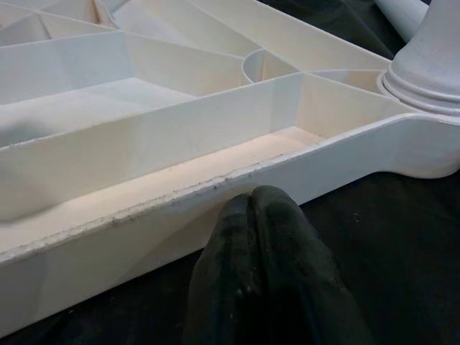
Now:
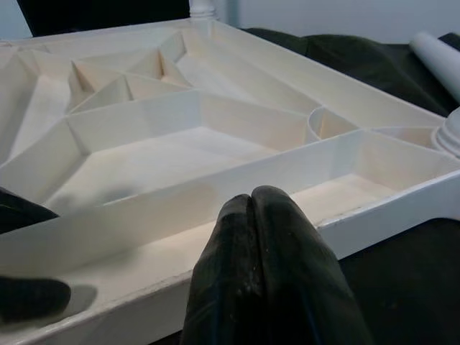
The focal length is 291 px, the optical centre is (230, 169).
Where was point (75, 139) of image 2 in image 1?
out of view
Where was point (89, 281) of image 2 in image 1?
out of view
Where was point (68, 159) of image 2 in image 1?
out of view
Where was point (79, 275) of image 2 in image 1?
out of view
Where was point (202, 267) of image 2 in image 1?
on the gripper
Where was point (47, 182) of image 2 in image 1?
out of view
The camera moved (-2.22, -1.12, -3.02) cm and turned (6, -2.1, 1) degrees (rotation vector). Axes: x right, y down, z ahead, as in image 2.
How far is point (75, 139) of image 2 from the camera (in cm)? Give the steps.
Same point in image 1: out of view, so can't triangulate
Depth ≈ 20.0 cm
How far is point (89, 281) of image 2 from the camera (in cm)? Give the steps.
Same point in image 1: out of view, so can't triangulate
Depth ≈ 13.0 cm
